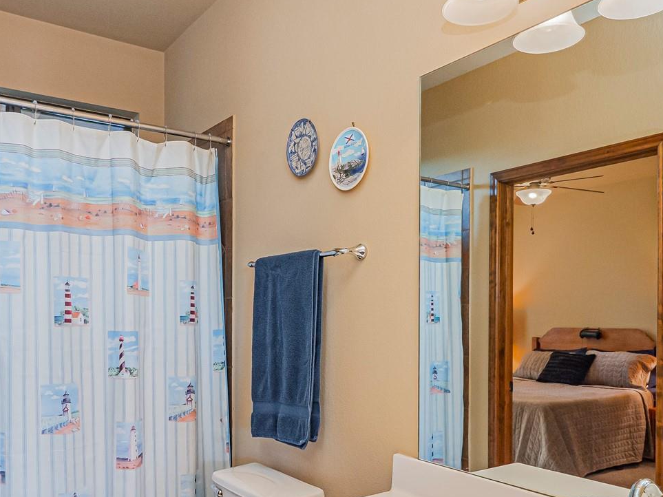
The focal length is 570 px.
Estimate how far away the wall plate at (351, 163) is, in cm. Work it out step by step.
Edge pixels: (351, 126), (347, 192)
Real size ≈ 21.1 cm
Size in the image = √((351 − 347)² + (192 − 126)²) = 66 px
Distance = focal length × real size / size in the image = 570 × 21.1 / 66 = 182.2 cm
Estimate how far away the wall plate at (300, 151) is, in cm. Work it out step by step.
Edge pixels: (302, 118), (302, 178)
Real size ≈ 21.5 cm
Size in the image = 178 − 118 = 60 px
Distance = focal length × real size / size in the image = 570 × 21.5 / 60 = 204.2 cm
